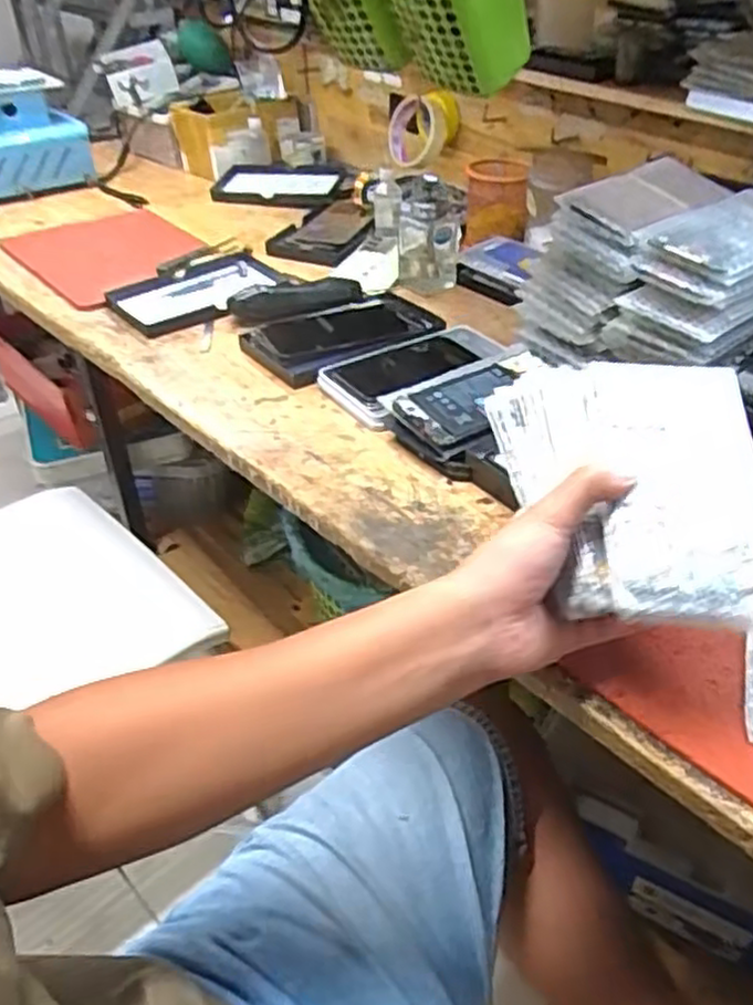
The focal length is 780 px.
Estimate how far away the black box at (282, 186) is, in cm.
117.8
